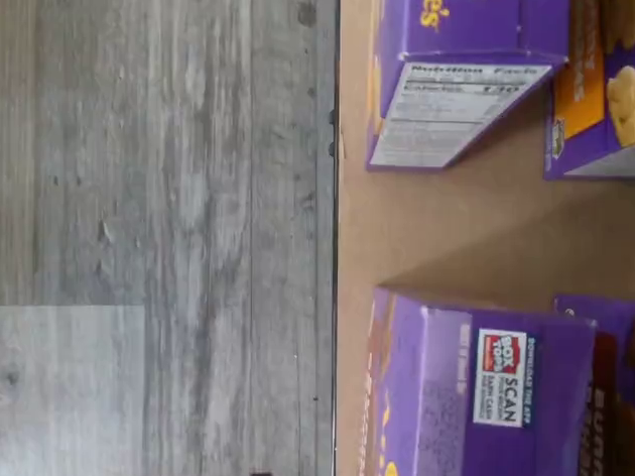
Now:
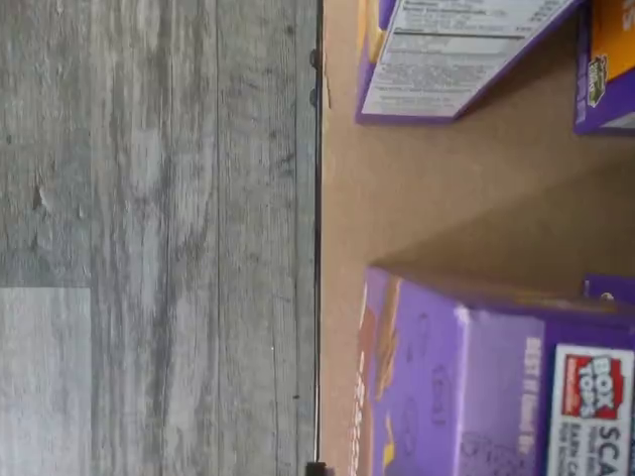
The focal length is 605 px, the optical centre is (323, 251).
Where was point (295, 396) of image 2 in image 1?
[315, 398]
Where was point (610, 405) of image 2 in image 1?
[511, 365]
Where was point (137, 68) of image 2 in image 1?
[185, 123]
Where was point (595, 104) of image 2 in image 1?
[557, 157]
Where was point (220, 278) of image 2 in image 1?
[252, 297]
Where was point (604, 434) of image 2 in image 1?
[508, 382]
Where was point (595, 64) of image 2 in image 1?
[557, 125]
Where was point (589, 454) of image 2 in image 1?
[499, 394]
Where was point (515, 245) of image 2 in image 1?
[497, 270]
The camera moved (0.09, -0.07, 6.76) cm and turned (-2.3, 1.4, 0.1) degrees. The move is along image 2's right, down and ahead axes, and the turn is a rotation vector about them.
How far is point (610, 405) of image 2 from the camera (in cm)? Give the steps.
Match in image 1: (511, 365)
Lens distortion: small
Corrected for the turn = (511, 365) rotated by (2.3, -1.4, -0.1) degrees = (494, 339)
Parallax in x = 494 − 610 = -116 px
Pixels from centre = 494 − 323 = 171 px
Depth = (focal length × move right − pixels from centre × move ahead) ÷ parallax = (605 × 0.09 − 171 × 6.76) ÷ (-116) = (54.45 − 1155.96) ÷ (-116) = -1101.51 ÷ (-116) = 9.5 cm
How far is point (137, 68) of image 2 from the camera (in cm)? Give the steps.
Match in image 1: (185, 123)
Lens distortion: small
Corrected for the turn = (185, 123) rotated by (2.3, -1.4, -0.1) degrees = (168, 97)
Parallax in x = 168 − 137 = 31 px
Pixels from centre = 168 − 323 = -155 px
Depth = (focal length × move right − pixels from centre × move ahead) ÷ parallax = (605 × 0.09 − (-155) × 6.76) ÷ 31 = (54.45 − (-1047.8)) ÷ 31 = 1102.25 ÷ 31 = 35.6 cm
